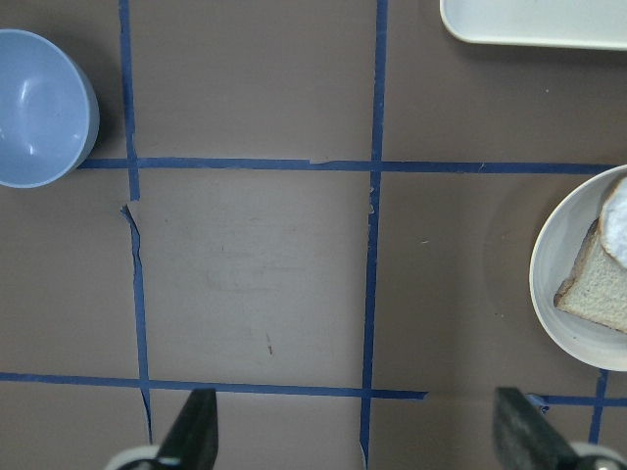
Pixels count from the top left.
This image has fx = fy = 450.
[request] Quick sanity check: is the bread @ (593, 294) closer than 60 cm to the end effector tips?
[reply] Yes
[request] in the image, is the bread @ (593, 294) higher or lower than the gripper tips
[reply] Higher
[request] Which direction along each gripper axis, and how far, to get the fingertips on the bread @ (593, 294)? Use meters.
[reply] 0.249 m right; 0.028 m down; 0.272 m forward
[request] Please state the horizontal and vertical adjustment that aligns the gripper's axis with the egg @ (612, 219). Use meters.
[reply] 0.256 m right; 0.044 m up
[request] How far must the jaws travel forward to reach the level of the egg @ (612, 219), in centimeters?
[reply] 26.1 cm
